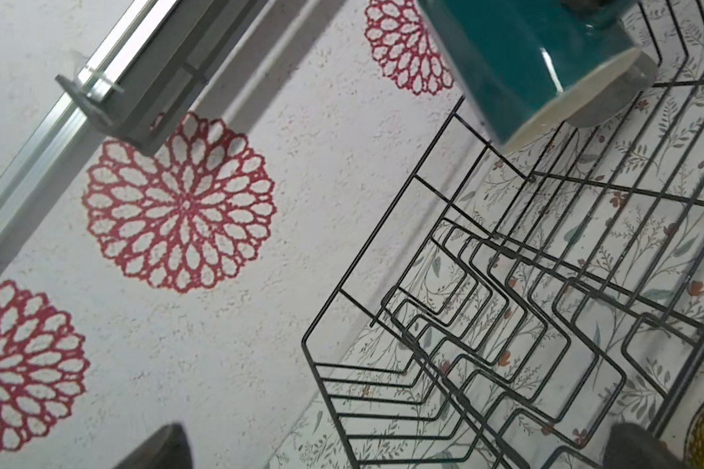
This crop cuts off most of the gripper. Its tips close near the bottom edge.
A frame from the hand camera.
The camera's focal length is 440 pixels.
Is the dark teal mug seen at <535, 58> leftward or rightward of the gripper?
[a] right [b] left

a

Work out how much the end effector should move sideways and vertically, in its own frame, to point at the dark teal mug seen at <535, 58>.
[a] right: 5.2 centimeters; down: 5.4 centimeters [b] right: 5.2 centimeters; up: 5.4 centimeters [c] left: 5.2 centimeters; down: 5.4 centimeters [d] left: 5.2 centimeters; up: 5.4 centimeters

b

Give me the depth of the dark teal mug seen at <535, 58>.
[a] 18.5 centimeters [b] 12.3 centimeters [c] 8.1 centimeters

a

